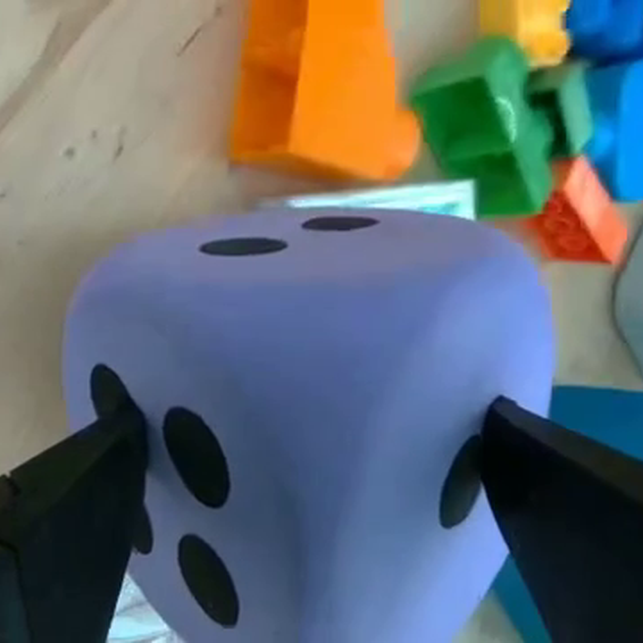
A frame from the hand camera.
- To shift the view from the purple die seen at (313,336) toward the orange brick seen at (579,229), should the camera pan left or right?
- Right
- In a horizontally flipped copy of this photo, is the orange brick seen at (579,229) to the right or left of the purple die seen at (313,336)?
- Left
